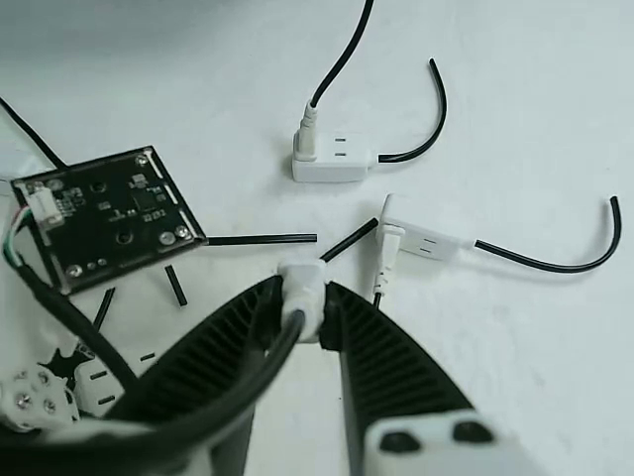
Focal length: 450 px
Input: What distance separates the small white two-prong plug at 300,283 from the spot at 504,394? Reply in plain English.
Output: Estimated: 0.163 m.
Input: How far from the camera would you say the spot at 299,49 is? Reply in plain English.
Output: Its depth is about 0.377 m.
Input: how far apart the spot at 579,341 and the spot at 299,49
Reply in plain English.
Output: The distance is about 0.300 m.
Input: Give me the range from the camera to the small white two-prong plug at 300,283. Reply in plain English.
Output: It's about 0.129 m away.
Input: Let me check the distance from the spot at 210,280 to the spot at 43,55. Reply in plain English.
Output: Close to 0.269 m.
